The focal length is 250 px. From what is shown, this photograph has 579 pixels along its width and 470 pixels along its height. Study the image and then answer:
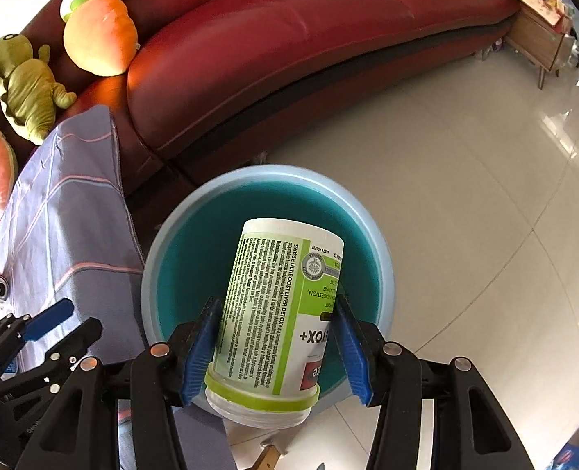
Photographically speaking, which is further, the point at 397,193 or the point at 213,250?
the point at 397,193

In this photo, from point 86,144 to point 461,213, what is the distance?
2.914 ft

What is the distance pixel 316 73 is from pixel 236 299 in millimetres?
546

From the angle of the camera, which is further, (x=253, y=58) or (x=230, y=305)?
(x=253, y=58)

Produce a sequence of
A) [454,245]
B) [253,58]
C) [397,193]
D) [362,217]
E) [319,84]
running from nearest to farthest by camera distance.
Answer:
[362,217] → [253,58] → [319,84] → [454,245] → [397,193]

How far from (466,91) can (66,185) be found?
4.117ft

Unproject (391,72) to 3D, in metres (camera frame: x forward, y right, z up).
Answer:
(0.569, 0.298, 0.464)

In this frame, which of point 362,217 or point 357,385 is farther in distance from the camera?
point 362,217

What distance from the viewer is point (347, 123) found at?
0.750m

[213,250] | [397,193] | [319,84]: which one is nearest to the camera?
[213,250]

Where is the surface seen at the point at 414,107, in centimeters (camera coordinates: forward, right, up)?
(72.7, 44.5, 44.7)

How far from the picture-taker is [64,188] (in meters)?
0.230

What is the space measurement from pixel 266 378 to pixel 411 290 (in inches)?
22.69

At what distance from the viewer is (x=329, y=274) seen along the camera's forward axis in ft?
0.334

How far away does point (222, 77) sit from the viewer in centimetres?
38.8

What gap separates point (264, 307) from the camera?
0.301ft

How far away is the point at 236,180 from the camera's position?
0.794 ft

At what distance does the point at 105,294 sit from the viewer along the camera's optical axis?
18.9cm

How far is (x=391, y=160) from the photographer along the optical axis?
682 mm

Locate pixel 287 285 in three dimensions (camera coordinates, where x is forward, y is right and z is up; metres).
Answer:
(0.094, -0.001, -0.019)

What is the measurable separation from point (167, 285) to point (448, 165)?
30.91 inches

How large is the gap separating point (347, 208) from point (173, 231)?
0.172 m

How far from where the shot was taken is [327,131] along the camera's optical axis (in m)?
0.753
